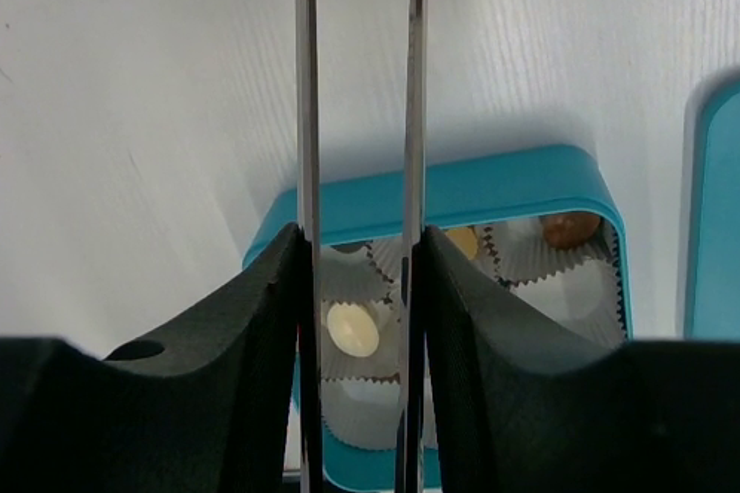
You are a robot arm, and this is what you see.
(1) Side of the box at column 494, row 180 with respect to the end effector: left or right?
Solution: right
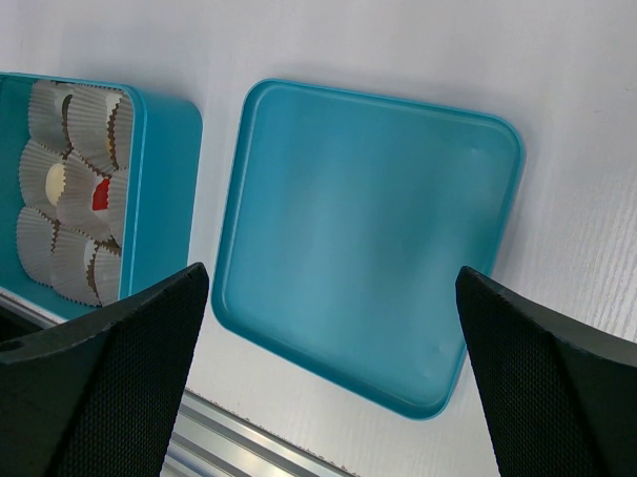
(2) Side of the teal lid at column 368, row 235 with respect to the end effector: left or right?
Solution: right
